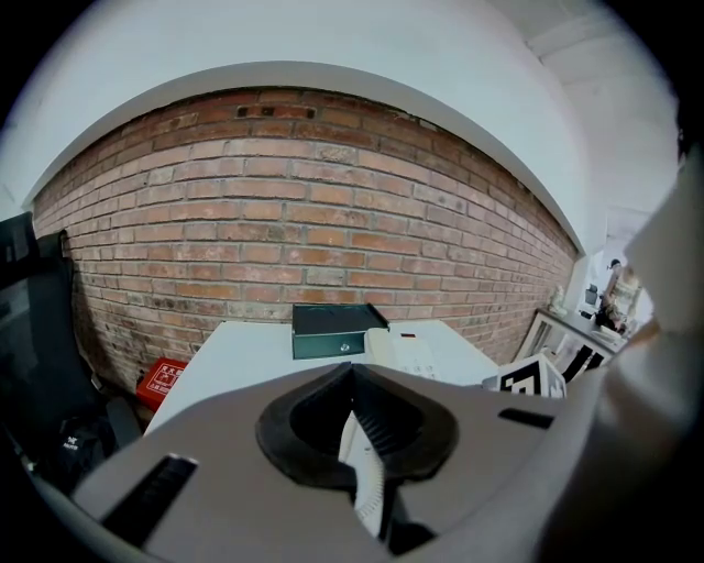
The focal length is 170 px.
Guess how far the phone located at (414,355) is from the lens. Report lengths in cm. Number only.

33.4

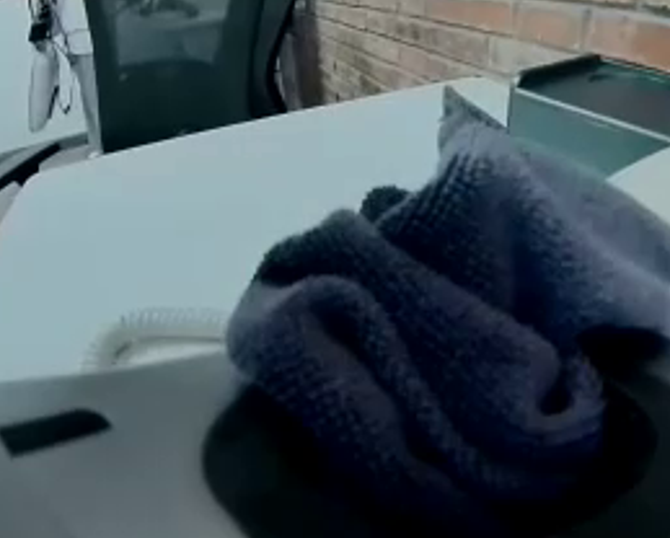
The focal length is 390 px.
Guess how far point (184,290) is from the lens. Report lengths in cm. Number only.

25.9

